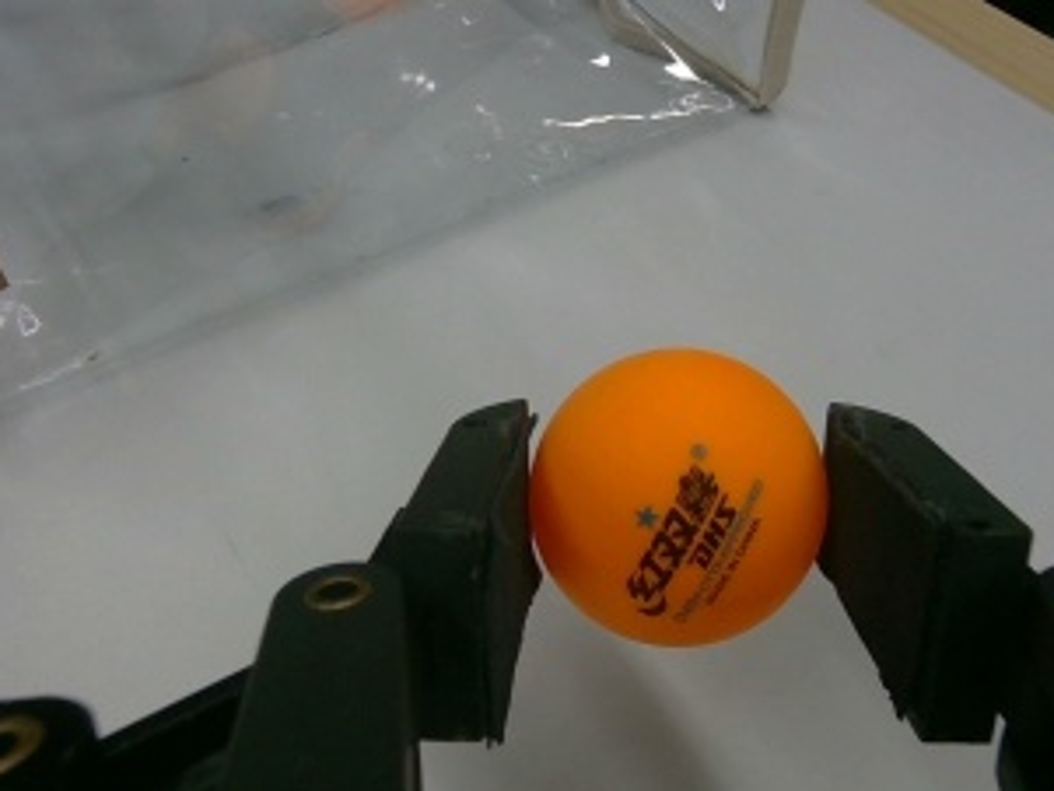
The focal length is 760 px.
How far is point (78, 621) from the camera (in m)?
0.140
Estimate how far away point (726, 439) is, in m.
0.075
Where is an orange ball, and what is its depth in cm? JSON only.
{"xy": [674, 481], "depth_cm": 7.2}
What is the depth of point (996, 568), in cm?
7.1
